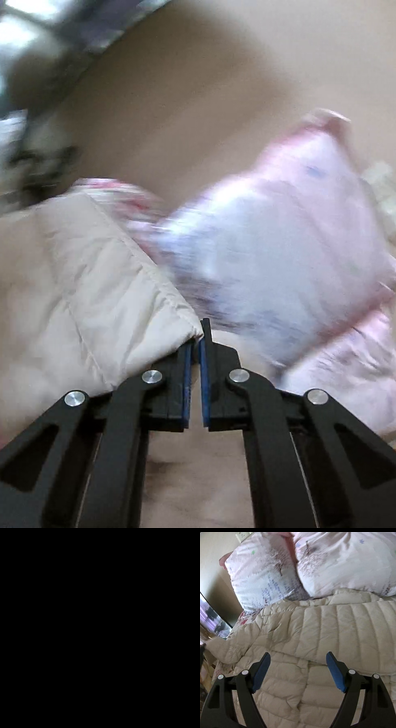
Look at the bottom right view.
Camera distance of the sleeve located at (228, 651) (centimetres)? Reply in plain English. It's about 28.4 centimetres away.
How far is the point at (283, 648) from me, looking through this camera (centimetres)? Reply in plain English. I'd estimate 24.1 centimetres.
I need the actual distance from the sleeve located at (228, 651) to the point at (347, 636), not the on-screen one. Use centimetres. Reply in plain English. Estimated: 40.7 centimetres.
From where the camera is, is the point at (344, 699) the more distant one compared to the point at (277, 598)? Nope
